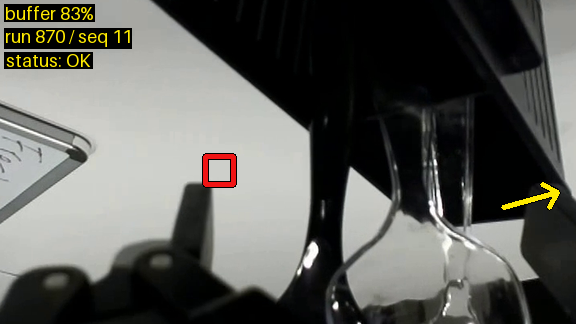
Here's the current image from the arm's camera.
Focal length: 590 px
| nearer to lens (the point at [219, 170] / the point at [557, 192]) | the point at [557, 192] |
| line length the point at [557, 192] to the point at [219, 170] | 34.5 centimeters |
